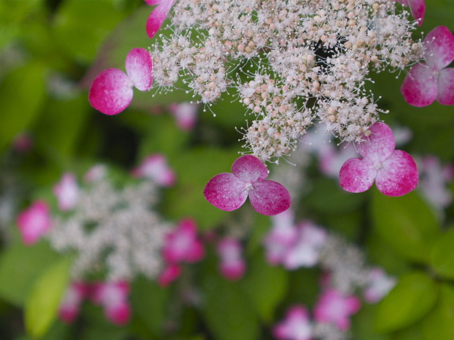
(1) Do you know how wide the magenta petal at (111,91) is?
A. 0.014 meters
B. 0.030 meters
Solution: A.
(2) Of the green leaf at (265,286) and the magenta petal at (111,91), which one is farther from the camera?
A. the green leaf
B. the magenta petal
Solution: A.
(3) Let's figure out how wide the blurred pink flower at (34,222) is.
Solution: 0.017 meters
